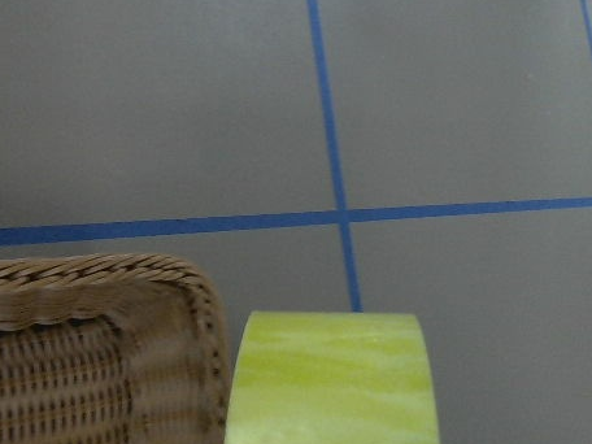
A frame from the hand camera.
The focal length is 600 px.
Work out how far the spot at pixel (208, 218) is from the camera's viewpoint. Approximately 412 millimeters.
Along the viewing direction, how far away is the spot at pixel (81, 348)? Approximately 339 millimeters.
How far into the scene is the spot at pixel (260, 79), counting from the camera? Approximately 450 millimeters.
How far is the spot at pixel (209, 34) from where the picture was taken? Approximately 432 millimeters.
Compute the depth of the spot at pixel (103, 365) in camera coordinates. Approximately 344 millimeters.
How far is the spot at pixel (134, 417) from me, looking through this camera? Approximately 349 millimeters.
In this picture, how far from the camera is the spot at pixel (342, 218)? Approximately 473 millimeters.
